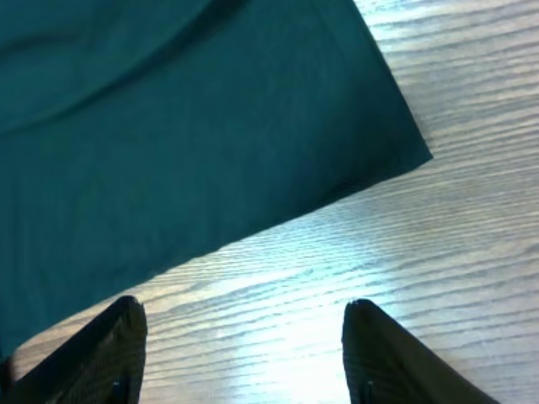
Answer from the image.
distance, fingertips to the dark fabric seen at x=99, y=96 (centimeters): 26.5
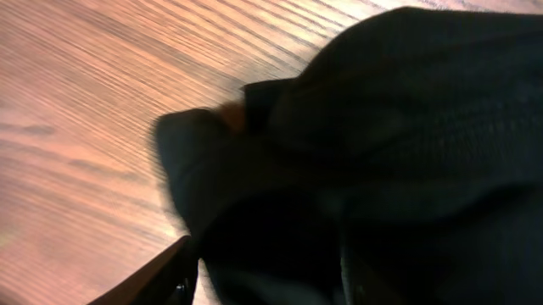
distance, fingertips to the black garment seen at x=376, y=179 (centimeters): 8.8
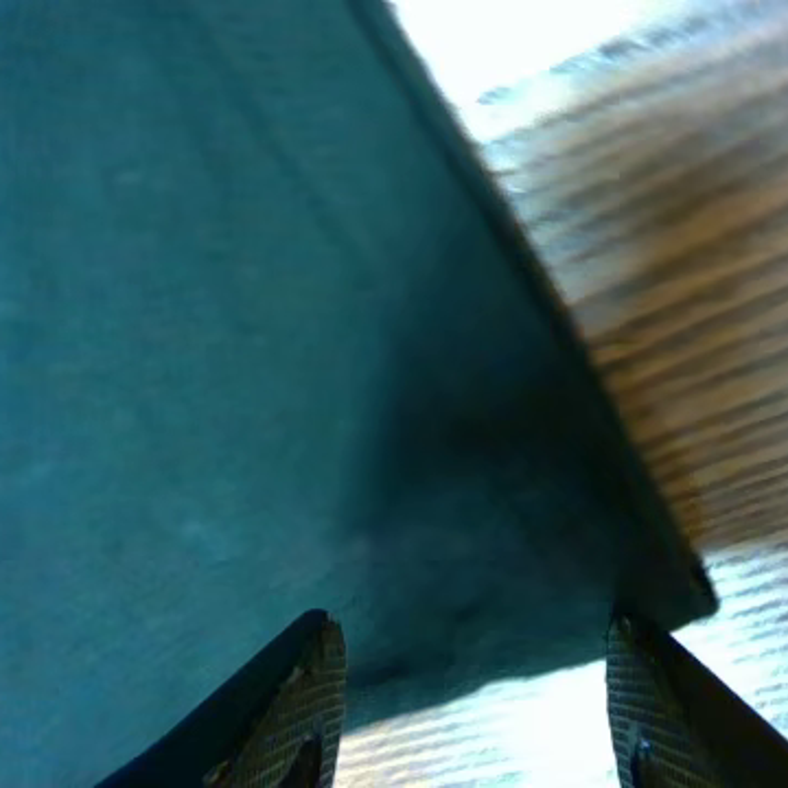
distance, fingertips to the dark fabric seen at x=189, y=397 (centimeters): 5.7
